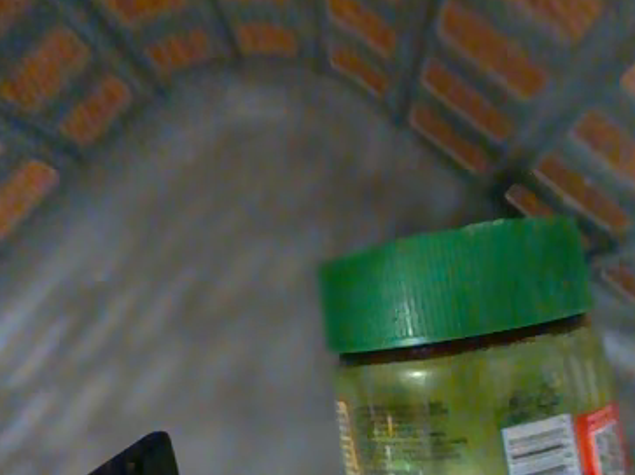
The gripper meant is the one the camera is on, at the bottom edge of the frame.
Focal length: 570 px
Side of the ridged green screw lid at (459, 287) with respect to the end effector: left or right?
Right.

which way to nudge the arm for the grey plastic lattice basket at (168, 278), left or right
Left.

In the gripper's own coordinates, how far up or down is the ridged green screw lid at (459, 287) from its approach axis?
2.0 cm up.

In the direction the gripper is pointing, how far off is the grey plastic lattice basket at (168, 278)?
Approx. 8.6 cm.

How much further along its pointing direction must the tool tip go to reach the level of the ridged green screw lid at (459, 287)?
Approx. 2.4 cm.

